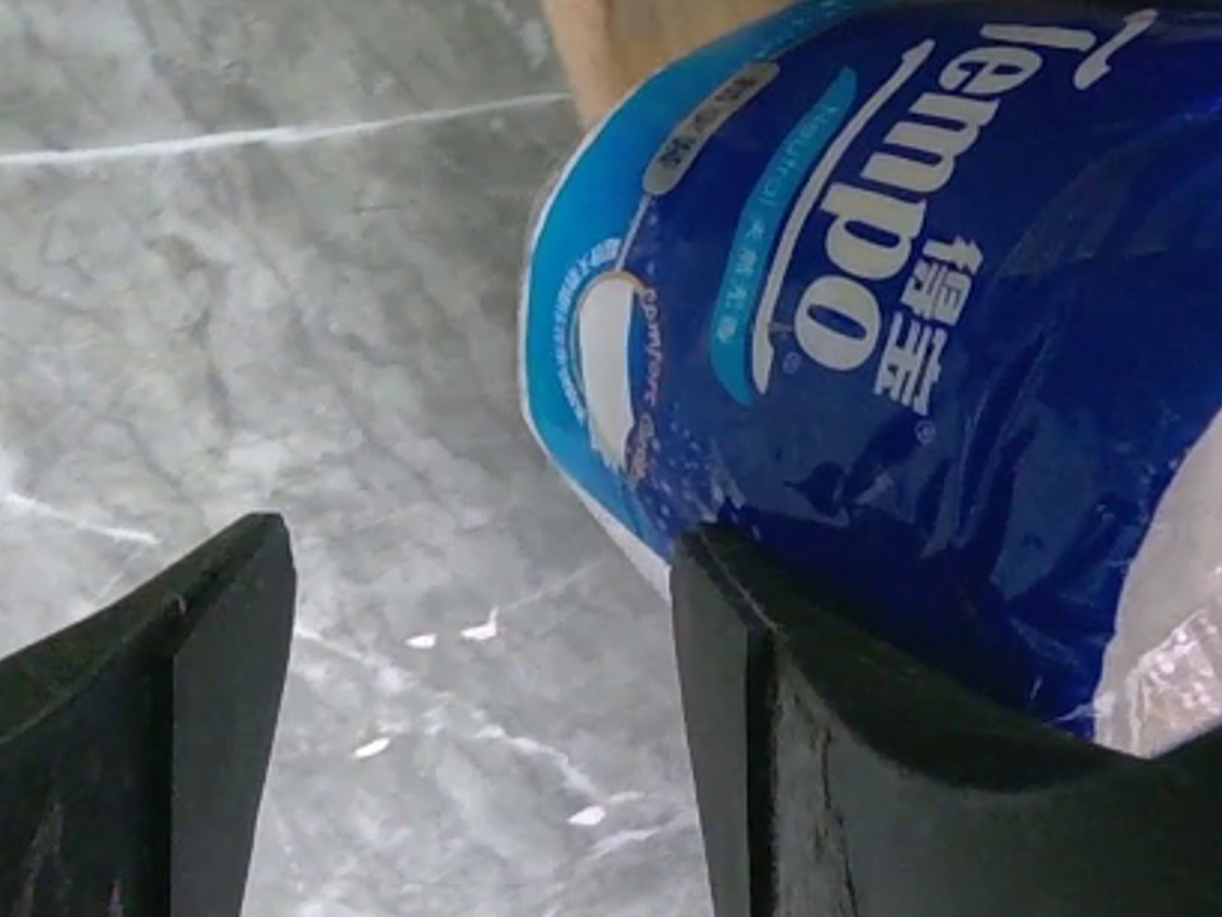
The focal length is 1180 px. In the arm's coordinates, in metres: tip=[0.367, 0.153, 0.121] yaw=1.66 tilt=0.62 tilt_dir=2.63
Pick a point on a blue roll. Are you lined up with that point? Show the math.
Blue roll: at (984, 291)
Going straight down, the gripper lands at: (312, 288)
Gap right in the picture: about 0.035 m
Gap up in the picture: about 0.040 m
Picture right, in the arm's axes = (cos(yaw), sin(yaw)) = (cos(1.66), sin(1.66)) = (-0.089, 0.996)
Picture up, in the arm's axes = (-sin(yaw), cos(yaw)) = (-0.996, -0.089)
Move = gap right * picture right + gap up * picture up = 0.035 * (-0.089, 0.996) + 0.040 * (-0.996, -0.089) = (-0.043, 0.031) m
Goal = tip + move = (0.367, 0.153) + (-0.043, 0.031) = (0.324, 0.184) m
Length of the move = sqrt((-0.043)^2 + 0.031^2) = 0.053 m
Lined up (within 0.02 m)? 0.053 >= 0.02, so no
